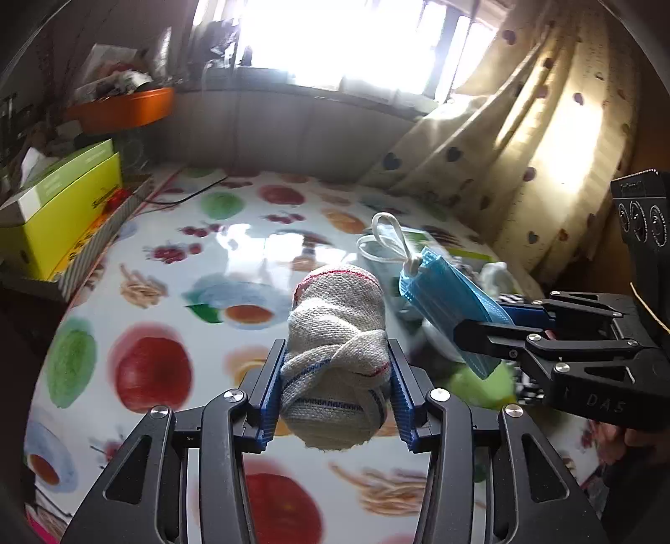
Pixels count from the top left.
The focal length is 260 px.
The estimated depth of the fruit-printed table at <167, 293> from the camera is 24.9 cm.
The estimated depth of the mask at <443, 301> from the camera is 13.5 cm.
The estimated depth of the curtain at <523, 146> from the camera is 51.5 cm.
